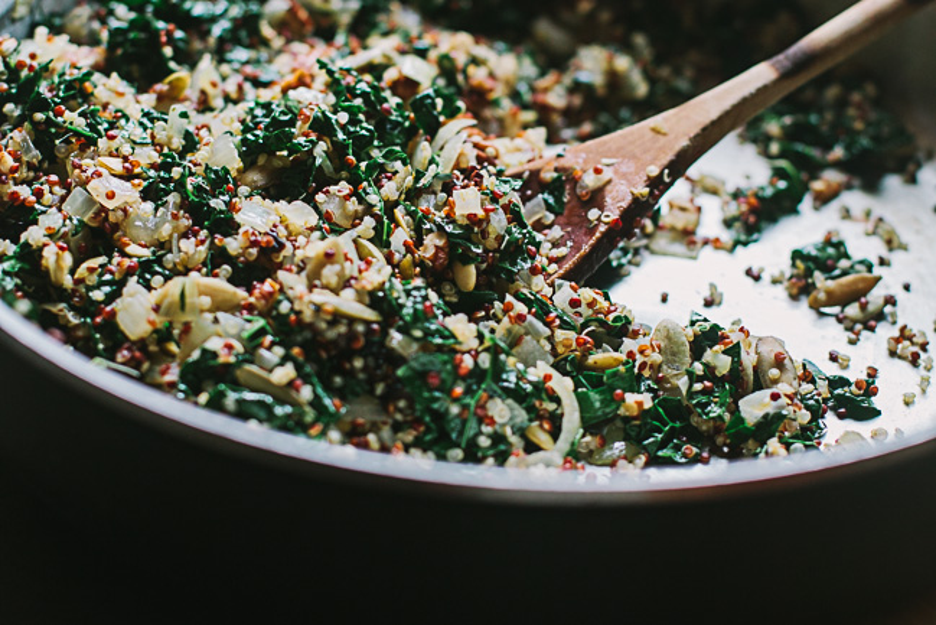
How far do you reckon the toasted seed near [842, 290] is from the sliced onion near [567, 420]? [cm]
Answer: approximately 7.1 cm
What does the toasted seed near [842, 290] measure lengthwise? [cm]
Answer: approximately 1.4 cm
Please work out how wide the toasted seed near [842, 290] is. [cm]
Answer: approximately 0.5 cm
